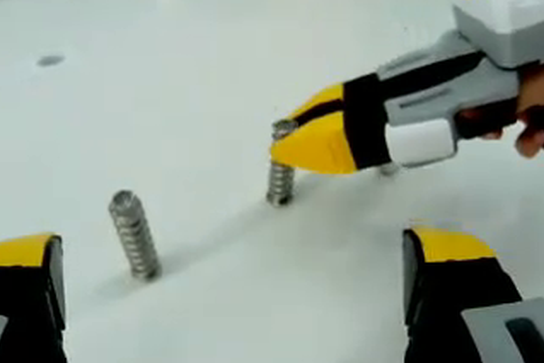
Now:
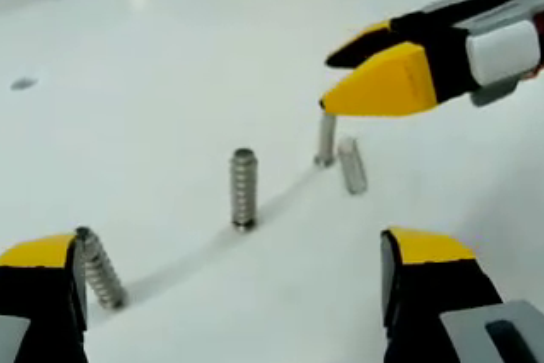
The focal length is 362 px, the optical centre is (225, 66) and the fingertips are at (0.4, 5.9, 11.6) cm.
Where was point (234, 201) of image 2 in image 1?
[271, 176]
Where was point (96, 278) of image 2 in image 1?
[133, 245]
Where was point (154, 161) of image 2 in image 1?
[185, 137]
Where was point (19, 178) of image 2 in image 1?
[45, 151]
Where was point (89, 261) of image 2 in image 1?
[129, 227]
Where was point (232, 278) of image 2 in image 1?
[263, 255]
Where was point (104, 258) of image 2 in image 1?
[144, 224]
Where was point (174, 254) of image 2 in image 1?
[207, 227]
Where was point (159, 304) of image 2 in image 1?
[189, 277]
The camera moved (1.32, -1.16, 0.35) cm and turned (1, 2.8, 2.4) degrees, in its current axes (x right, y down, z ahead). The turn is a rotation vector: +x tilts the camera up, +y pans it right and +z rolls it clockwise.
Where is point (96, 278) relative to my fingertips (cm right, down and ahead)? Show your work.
Same point in image 1: (133, 245)
Lens distortion: too large to triangulate
Depth by eye ≈ 14.5 cm
Right of the camera ≈ -6.3 cm
Down from the camera ≈ 10.2 cm
Offset = (right, down, depth) − fingertips = (-6.3, 10.2, 14.5) − (0.4, 5.9, 11.6) = (-6.7, 4.3, 2.9) cm
Would the fingertips close on that exact spot? no
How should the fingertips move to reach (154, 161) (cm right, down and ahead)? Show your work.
Same point in image 1: (185, 137)
Lens distortion: too large to triangulate
Depth by eye ≈ 28.3 cm
Right of the camera ≈ -5.8 cm
Down from the camera ≈ 7.7 cm
Offset = (right, down, depth) − fingertips = (-5.8, 7.7, 28.3) − (0.4, 5.9, 11.6) = (-6.2, 1.8, 16.7) cm
Would the fingertips close on that exact spot? no
